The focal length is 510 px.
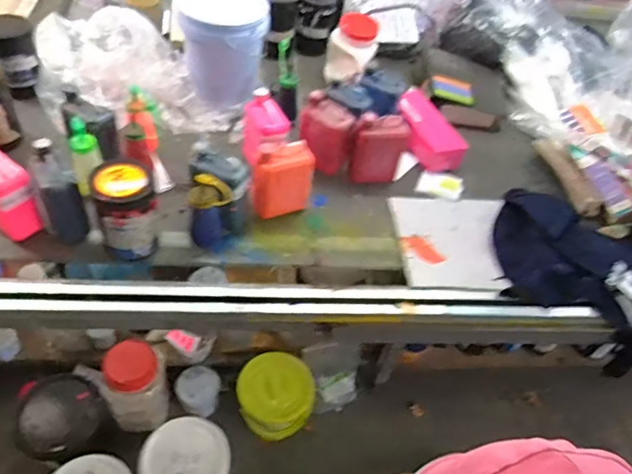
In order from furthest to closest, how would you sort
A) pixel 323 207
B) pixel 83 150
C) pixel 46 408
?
pixel 46 408 → pixel 323 207 → pixel 83 150

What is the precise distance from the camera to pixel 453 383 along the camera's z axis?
62.11 inches

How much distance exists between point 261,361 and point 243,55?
78.2 cm

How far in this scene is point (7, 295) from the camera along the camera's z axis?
0.83 meters

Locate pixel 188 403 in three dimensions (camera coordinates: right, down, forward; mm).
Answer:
(-367, 478, 1457)

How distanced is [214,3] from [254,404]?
102.9 centimetres

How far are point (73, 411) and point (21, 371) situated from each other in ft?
0.63

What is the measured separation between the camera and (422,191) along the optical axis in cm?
115.8

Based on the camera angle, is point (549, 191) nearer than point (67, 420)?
Yes

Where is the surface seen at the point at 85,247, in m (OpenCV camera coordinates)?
(-0.420, 0.018, 0.918)

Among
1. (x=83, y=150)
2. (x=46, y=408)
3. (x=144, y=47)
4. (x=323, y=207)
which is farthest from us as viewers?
(x=46, y=408)

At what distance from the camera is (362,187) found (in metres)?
1.14

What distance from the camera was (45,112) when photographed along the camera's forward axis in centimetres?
112.9

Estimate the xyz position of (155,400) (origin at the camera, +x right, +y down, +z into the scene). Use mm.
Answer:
(-451, 457, 1418)

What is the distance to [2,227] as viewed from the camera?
35.22 inches

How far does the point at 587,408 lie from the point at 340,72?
1.26 metres

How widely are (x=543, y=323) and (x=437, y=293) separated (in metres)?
0.20

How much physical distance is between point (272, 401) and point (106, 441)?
0.49m

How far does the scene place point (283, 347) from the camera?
1501mm

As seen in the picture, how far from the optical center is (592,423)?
5.330 feet

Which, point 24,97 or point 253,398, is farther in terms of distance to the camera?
point 253,398

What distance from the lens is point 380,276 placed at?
1.00 meters

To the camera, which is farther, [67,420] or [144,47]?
[67,420]
